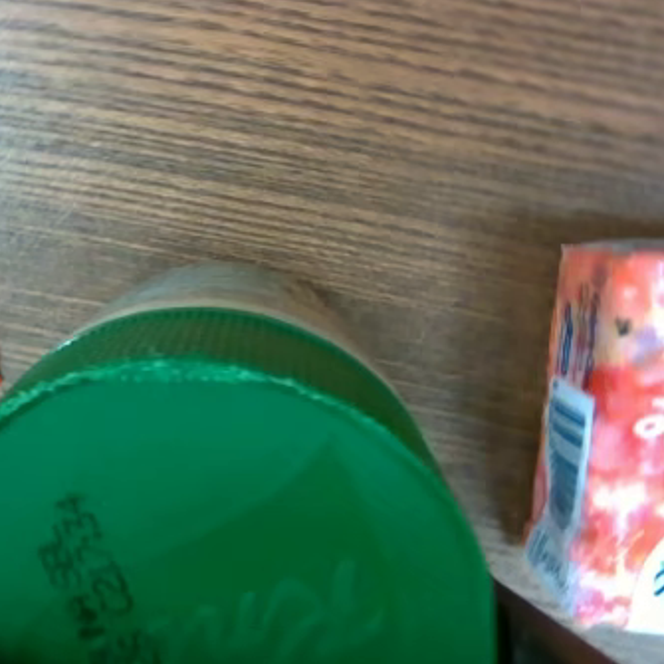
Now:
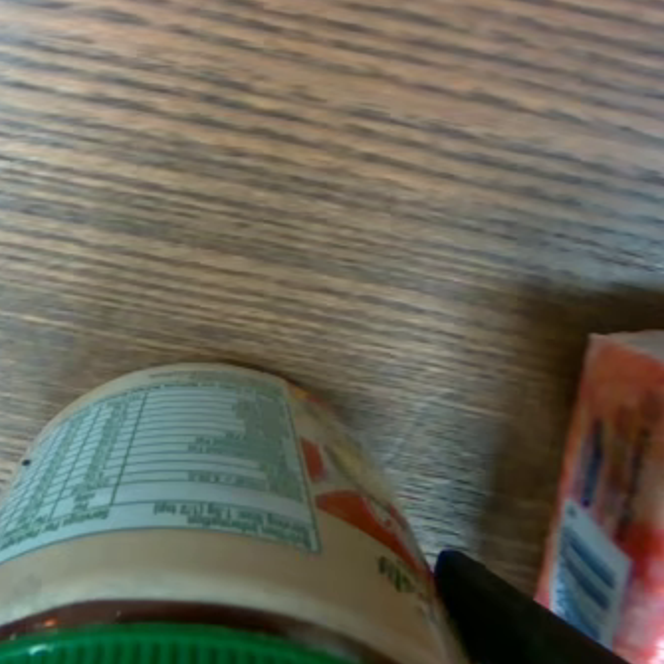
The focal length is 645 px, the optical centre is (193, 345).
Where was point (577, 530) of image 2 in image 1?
[559, 395]
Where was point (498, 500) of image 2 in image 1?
[500, 392]
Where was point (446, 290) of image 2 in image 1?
[450, 218]
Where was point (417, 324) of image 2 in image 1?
[428, 245]
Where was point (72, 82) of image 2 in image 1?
[174, 71]
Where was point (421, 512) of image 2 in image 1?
[438, 404]
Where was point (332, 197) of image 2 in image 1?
[361, 149]
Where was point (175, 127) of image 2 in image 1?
[247, 102]
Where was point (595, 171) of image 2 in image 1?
[557, 125]
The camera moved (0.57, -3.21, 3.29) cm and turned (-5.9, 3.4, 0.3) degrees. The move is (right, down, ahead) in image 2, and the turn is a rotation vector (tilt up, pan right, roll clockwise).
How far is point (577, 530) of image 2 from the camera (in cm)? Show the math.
In image 1: (559, 395)
Lens distortion: small
Without the rotation = (559, 395) rotated by (5.9, -3.4, -0.3) degrees = (509, 326)
Disparity in y = 326 - 530 = -204 px
Pixels from centre = 326 - 345 = -19 px
Depth = (focal length · move down - pixels from centre · move ahead) / disparity = (645 · (-3.21) - (-19) · 3.29) / (-204) = (-2070.45 - (-62.51)) / (-204) = -2007.94 / (-204) = 9.8 cm
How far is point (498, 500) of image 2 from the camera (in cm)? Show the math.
In image 1: (500, 392)
Lens distortion: small
Without the rotation = (500, 392) rotated by (5.9, -3.4, -0.3) degrees = (454, 324)
Disparity in y = 324 - 500 = -176 px
Pixels from centre = 324 - 345 = -21 px
Depth = (focal length · move down - pixels from centre · move ahead) / disparity = (645 · (-3.21) - (-21) · 3.29) / (-176) = (-2070.45 - (-69.09)) / (-176) = -2001.36 / (-176) = 11.4 cm
